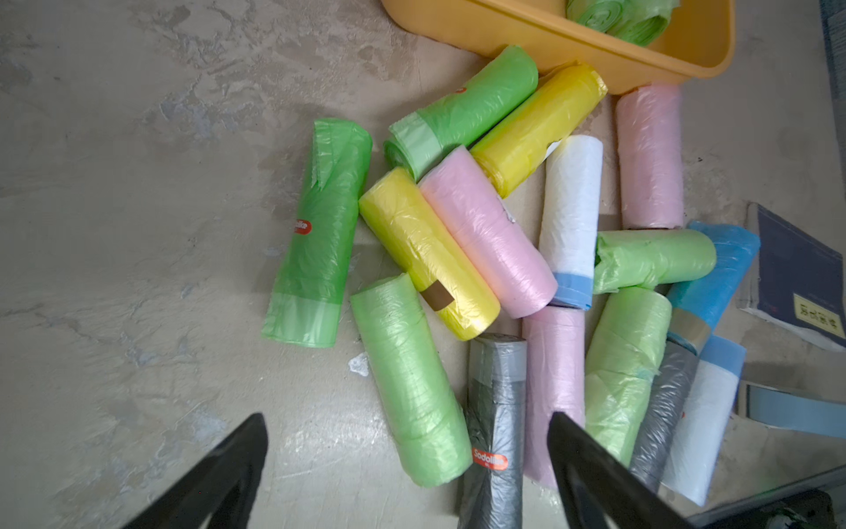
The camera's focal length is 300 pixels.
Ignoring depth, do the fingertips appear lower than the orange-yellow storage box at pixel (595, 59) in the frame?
Yes.

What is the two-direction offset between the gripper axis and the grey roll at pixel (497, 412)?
Move 66 millimetres to the right and 108 millimetres down.

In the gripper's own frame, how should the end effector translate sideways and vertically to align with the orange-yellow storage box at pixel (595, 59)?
160 millimetres to the right, 115 millimetres up.

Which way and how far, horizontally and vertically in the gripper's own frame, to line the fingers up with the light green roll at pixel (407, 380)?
1 millimetre to the left, 70 millimetres down.

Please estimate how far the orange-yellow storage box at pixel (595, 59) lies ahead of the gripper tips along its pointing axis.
Around 235 millimetres.

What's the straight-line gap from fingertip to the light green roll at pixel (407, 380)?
Around 106 millimetres.

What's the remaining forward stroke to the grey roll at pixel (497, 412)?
Around 84 millimetres.

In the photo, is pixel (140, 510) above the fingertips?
No.

